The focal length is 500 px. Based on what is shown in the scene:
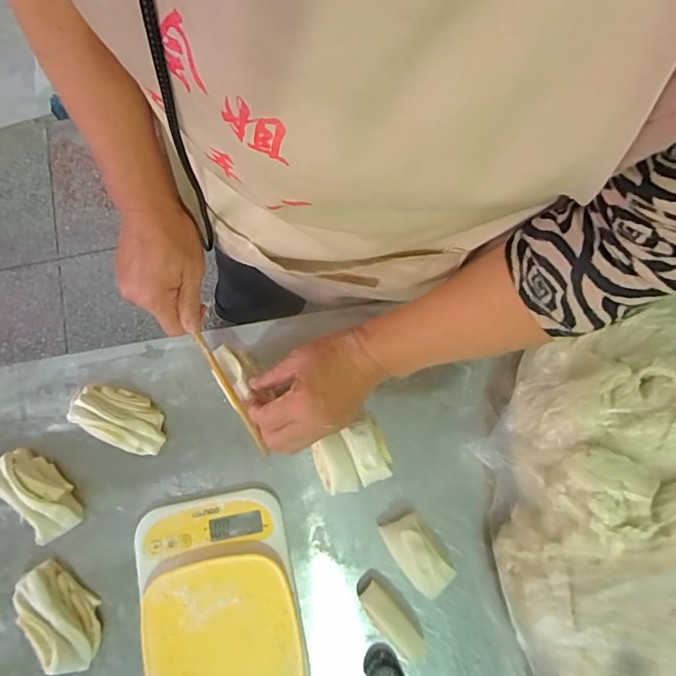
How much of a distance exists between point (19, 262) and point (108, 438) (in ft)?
3.682

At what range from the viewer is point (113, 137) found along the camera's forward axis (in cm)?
37.5

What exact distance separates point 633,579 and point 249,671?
0.337m

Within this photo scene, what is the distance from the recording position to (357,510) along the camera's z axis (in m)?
0.525

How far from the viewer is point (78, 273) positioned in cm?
134.2

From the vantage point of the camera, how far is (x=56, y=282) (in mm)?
1332

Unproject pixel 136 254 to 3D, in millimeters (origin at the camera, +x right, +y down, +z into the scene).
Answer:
(-178, -74, 421)

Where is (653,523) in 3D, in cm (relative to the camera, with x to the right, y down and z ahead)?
(24.5, 14.5, 42.0)

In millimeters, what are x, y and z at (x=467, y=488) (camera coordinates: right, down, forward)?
(133, 157, 542)

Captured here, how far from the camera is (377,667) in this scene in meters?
0.485

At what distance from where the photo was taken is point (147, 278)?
423 millimetres

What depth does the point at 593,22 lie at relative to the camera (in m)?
0.141

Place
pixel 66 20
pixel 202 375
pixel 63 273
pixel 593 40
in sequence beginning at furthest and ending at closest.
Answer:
1. pixel 63 273
2. pixel 202 375
3. pixel 66 20
4. pixel 593 40

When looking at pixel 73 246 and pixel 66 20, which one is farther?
pixel 73 246

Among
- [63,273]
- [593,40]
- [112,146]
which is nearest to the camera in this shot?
[593,40]

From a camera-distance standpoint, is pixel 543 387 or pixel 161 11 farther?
pixel 543 387

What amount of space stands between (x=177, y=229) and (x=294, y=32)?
304mm

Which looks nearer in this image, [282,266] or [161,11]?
[161,11]

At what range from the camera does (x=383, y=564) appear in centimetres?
51.2

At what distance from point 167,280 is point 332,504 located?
0.928ft

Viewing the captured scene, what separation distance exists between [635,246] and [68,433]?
53.3 centimetres

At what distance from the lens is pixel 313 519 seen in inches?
20.42

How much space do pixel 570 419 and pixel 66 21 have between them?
0.504 m
